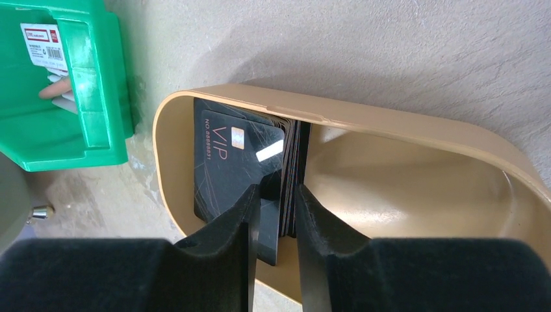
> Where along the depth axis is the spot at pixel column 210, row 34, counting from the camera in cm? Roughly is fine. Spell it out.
Seventeen centimetres
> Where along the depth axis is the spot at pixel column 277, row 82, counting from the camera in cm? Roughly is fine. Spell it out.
Sixteen centimetres
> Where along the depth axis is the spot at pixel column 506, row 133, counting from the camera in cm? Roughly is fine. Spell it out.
Eleven centimetres
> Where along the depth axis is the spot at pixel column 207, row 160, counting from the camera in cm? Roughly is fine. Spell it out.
Sixteen centimetres
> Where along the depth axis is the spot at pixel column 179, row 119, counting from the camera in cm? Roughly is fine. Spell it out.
Sixteen centimetres
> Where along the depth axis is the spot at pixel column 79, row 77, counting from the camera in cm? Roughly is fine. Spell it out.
Nineteen centimetres
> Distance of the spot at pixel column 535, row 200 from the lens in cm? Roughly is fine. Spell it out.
Ten centimetres
